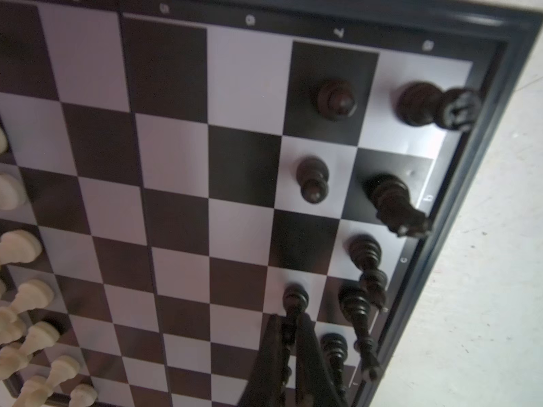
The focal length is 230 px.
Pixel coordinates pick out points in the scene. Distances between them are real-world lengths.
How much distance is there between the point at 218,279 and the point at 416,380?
153 millimetres

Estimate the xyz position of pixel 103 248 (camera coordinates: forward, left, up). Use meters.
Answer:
(0.115, 0.081, -0.020)

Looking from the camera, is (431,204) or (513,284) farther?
(513,284)

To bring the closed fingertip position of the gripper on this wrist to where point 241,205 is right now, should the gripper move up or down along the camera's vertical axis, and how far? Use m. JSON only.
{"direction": "up", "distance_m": 0.049}

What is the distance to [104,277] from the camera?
0.402 ft

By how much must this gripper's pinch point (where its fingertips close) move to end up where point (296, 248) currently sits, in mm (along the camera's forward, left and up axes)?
(5, -6, 32)

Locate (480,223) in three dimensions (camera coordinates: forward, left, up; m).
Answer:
(0.103, -0.101, -0.009)

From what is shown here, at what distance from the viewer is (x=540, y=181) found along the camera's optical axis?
0.304 feet

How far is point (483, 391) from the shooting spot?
0.481 feet

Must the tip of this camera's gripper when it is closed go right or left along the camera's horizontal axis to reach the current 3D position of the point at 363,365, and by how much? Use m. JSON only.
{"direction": "right", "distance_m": 0.029}

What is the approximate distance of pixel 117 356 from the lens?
5.83 inches

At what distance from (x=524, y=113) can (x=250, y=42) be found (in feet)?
0.359

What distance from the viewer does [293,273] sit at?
0.343 feet

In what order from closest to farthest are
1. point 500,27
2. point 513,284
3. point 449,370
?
point 500,27
point 513,284
point 449,370

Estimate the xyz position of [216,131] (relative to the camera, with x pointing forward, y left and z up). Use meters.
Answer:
(0.085, 0.020, 0.025)

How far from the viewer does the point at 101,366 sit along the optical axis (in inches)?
6.10

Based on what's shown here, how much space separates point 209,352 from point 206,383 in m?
0.029

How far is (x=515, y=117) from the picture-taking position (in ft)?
0.280

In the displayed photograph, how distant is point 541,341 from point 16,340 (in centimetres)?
32.3

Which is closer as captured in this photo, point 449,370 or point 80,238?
point 80,238

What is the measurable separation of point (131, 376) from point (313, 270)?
144 millimetres

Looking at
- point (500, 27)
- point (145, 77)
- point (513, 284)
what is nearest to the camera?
point (500, 27)

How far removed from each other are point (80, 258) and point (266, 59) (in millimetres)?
125

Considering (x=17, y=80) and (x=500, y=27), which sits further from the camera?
(x=17, y=80)

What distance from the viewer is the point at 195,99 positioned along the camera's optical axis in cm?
8.2

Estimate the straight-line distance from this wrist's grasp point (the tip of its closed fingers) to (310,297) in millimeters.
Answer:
21

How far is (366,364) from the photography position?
0.081 m
